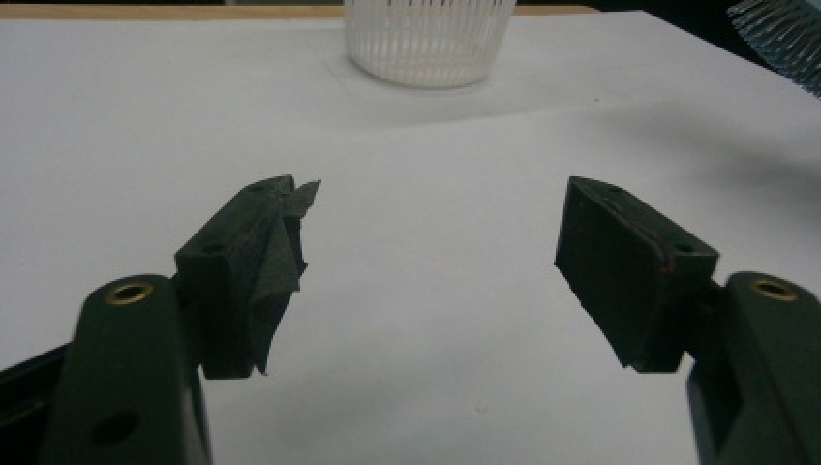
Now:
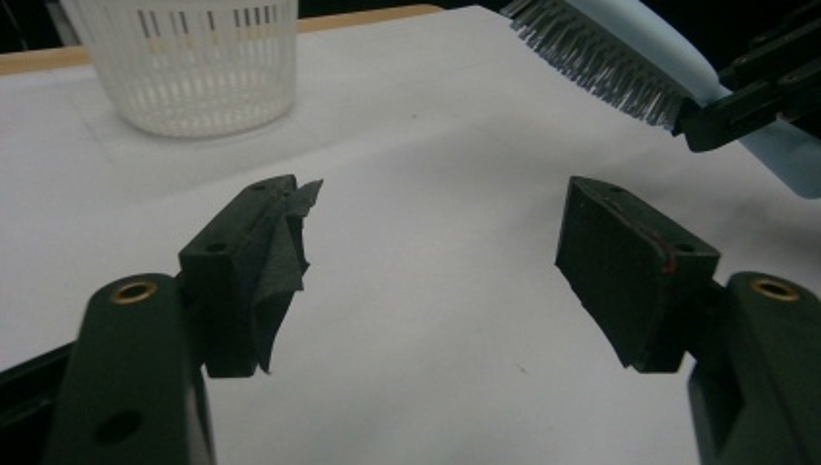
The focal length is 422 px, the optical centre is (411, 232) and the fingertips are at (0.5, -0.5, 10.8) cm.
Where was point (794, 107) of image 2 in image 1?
out of view
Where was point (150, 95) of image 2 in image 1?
[375, 47]
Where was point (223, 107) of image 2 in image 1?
[434, 66]
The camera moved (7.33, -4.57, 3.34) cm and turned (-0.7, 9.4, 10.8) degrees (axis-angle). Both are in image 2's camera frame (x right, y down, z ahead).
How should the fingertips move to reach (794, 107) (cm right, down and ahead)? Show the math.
Same point in image 1: out of view, so can't triangulate
Depth by eye ≈ 20.8 cm
Right of the camera ≈ 19.1 cm
Down from the camera ≈ -6.2 cm
From the fingertips = (right, down, depth) - fingertips = (19.1, -6.2, 20.8) - (0.5, -0.5, 10.8) = (18.6, -5.7, 10.0) cm
Would closing now pinch that exact spot? no
